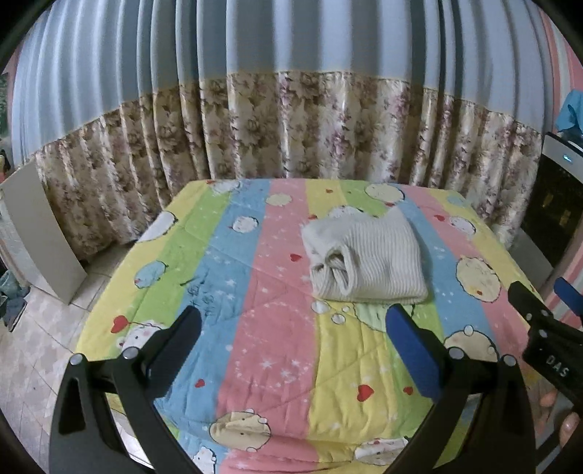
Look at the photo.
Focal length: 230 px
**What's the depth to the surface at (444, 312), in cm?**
About 31.4 cm from the camera.

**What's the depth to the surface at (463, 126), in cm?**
About 66.1 cm from the camera.

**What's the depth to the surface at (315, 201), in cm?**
About 63.3 cm from the camera.

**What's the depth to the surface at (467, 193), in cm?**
About 84.3 cm from the camera.

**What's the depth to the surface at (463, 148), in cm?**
About 70.0 cm from the camera.

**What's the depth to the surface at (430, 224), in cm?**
About 53.9 cm from the camera.

